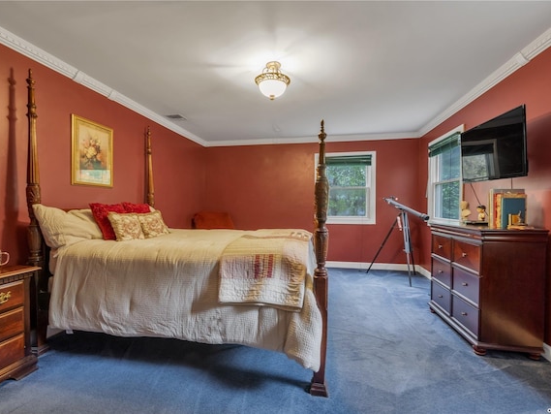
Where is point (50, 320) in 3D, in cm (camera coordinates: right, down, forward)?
(-163, 82, 192)

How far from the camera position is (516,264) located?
2008mm

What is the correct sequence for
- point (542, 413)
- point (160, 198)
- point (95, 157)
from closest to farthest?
point (542, 413)
point (95, 157)
point (160, 198)

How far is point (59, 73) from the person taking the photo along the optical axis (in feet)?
7.76

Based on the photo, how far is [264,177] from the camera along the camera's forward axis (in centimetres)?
510

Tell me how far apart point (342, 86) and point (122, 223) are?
2521 mm

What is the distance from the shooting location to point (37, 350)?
197 cm

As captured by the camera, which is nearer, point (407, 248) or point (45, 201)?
point (45, 201)

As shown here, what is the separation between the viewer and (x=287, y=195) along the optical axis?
16.5 feet

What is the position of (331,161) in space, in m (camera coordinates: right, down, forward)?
(1.02, -0.83, 4.90)

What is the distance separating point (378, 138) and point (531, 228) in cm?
299

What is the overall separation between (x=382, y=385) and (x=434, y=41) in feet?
8.05

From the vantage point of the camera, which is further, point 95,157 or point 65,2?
point 95,157

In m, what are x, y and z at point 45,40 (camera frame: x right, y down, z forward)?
(-1.76, -1.27, 2.03)

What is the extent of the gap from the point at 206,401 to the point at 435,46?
2.93m

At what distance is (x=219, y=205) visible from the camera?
5239mm

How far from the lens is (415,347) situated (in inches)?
85.4

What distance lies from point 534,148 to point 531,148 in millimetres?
35

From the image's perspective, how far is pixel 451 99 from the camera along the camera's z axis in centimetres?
317

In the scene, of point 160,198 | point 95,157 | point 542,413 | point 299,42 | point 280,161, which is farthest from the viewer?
point 280,161

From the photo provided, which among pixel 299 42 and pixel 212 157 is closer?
pixel 299 42

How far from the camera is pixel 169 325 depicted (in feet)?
5.78

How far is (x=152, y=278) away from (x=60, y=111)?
71.8 inches
